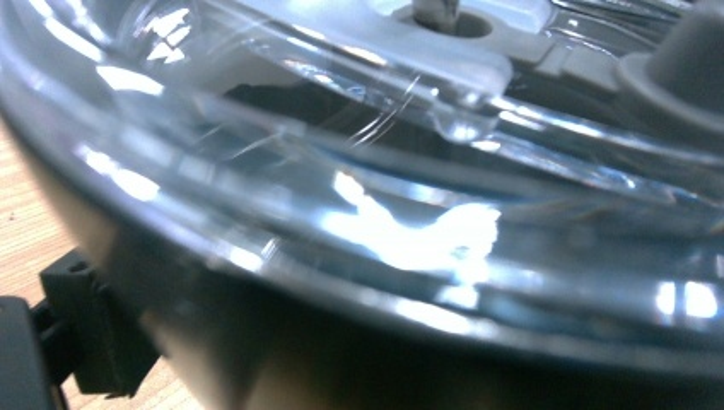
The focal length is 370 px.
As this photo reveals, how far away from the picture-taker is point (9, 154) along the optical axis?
246 millimetres
